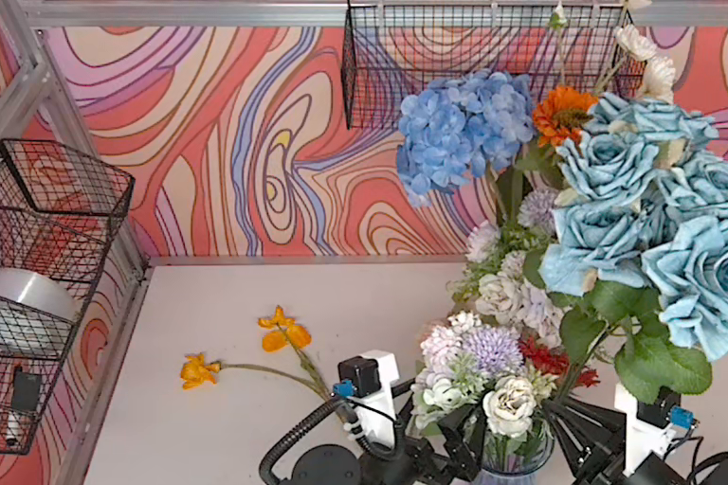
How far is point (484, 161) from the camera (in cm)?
73.2
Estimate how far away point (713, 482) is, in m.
0.55
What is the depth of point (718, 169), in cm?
50.3
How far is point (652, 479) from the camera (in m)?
0.62
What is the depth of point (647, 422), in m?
0.58
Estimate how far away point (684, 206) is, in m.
0.48
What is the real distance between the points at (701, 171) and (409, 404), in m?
0.39
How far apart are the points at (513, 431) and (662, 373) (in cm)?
18.8
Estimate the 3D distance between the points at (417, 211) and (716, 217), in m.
0.80
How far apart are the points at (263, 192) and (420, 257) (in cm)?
30.1
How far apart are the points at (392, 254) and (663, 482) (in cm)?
76.7
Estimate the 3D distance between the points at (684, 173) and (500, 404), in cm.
28.4
